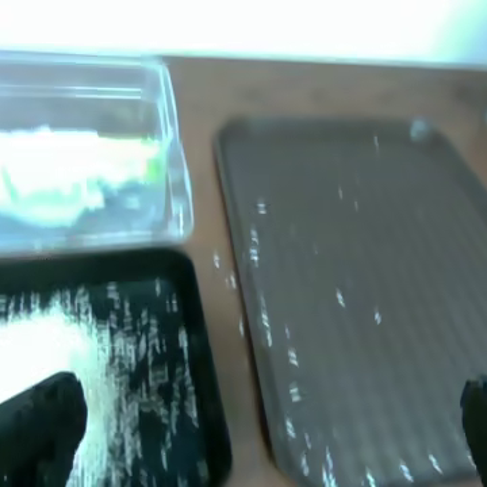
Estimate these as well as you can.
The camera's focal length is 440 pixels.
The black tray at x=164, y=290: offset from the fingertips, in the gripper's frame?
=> 89 mm to the left, then 120 mm down, then 235 mm forward.
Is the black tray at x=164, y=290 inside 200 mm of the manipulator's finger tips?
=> Nope.
